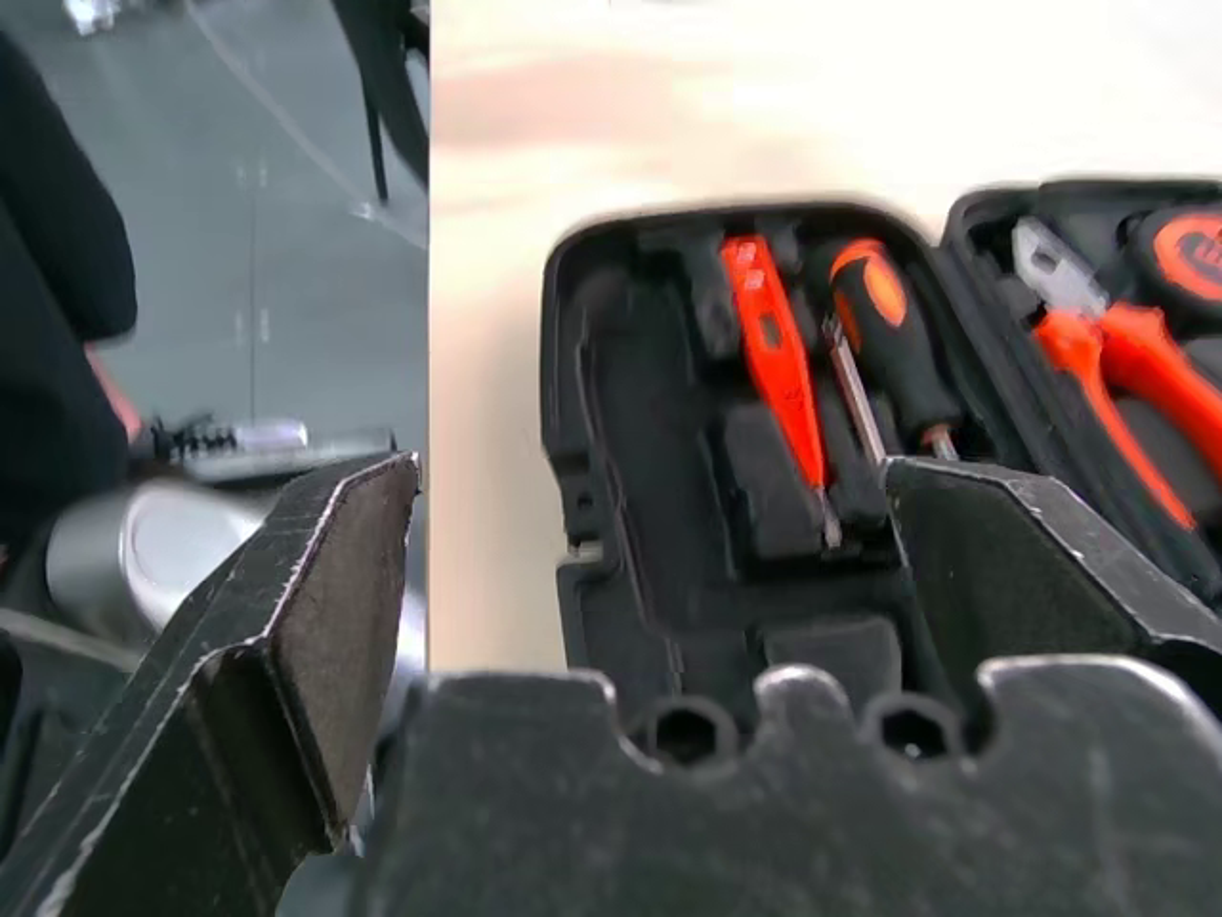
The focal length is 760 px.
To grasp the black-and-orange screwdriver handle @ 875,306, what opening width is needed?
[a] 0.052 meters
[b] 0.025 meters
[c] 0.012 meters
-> [b] 0.025 meters
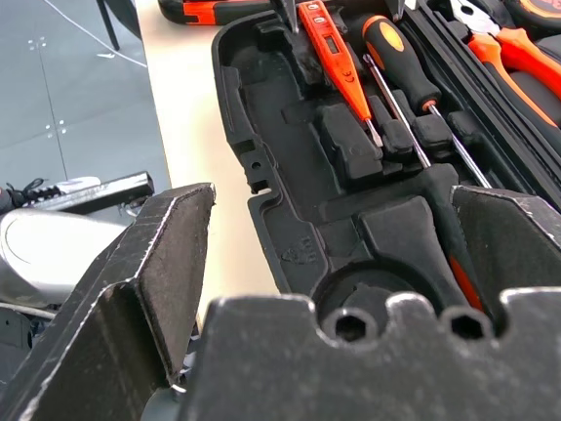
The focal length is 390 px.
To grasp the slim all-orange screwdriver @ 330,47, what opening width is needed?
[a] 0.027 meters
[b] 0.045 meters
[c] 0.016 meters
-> [c] 0.016 meters
